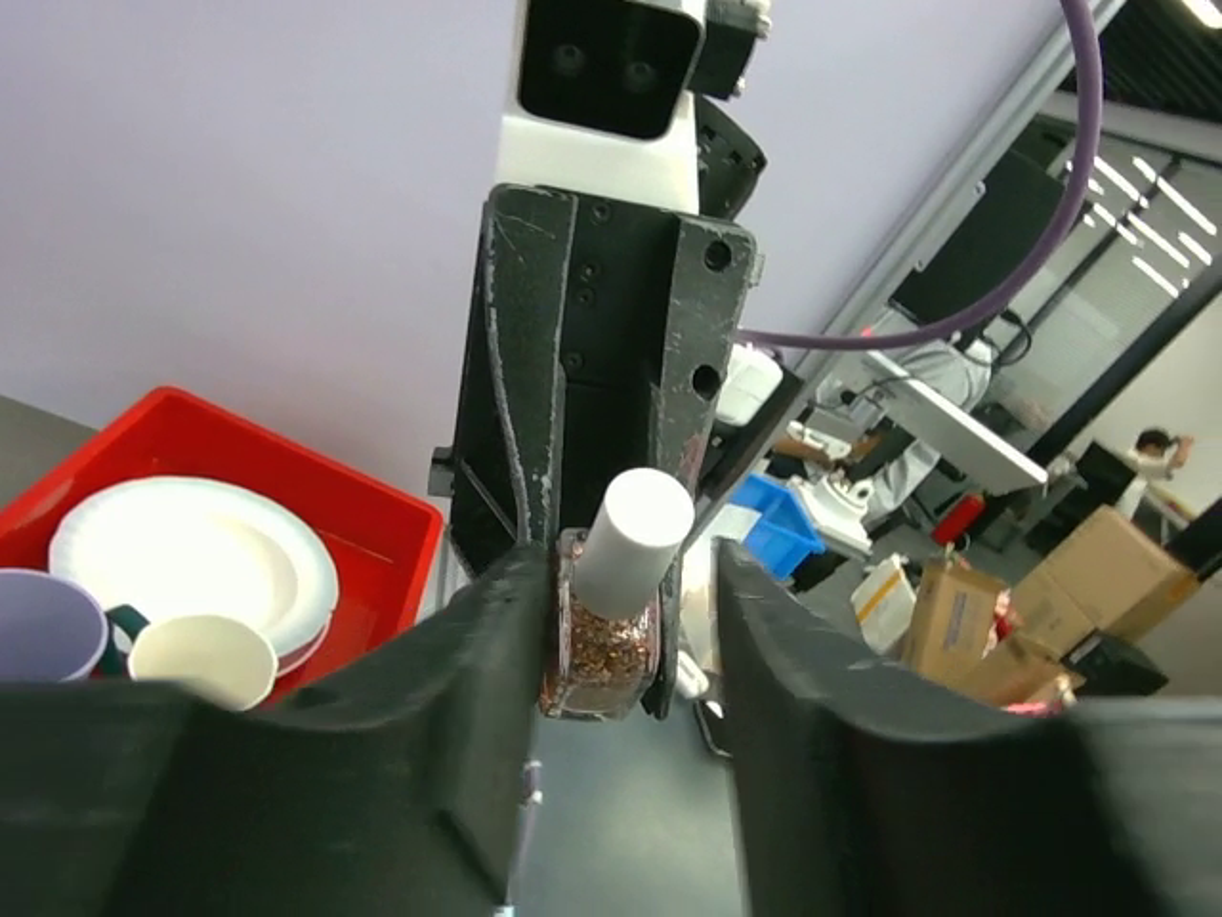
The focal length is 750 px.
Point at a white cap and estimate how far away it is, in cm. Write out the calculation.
Position in the image: (646, 514)
Opposite edges: (593, 524), (670, 563)
Size in pixels = sqrt((670 - 593)**2 + (563 - 524)**2) = 86 px
Physical size ~ 1.5 cm
Distance from the camera = focal length * physical size / size in pixels = 750 * 1.5 / 86 = 13.1 cm
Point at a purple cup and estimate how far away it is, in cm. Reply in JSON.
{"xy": [52, 625], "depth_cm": 43.3}
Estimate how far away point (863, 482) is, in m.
1.479
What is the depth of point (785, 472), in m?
1.486
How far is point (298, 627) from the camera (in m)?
0.600
